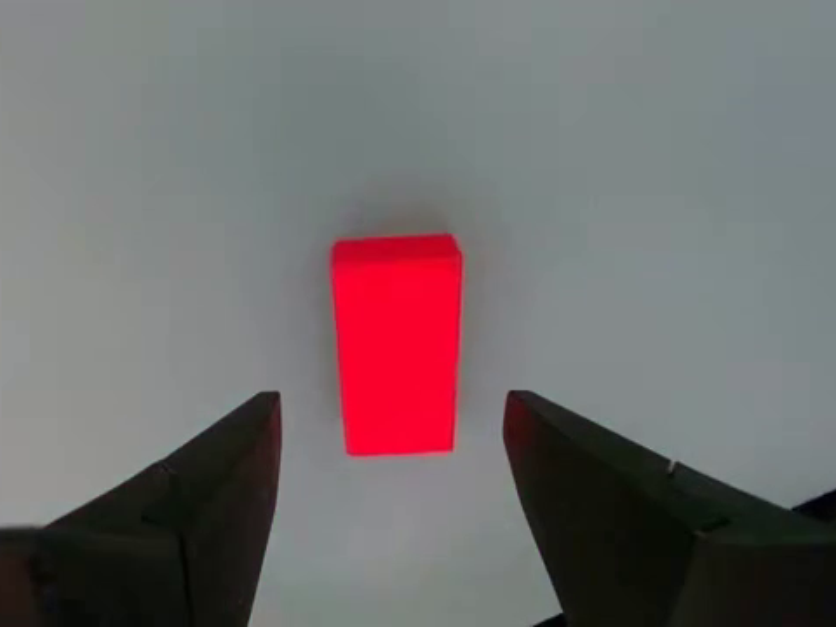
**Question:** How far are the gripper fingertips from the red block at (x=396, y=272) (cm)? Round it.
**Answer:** about 4 centimetres

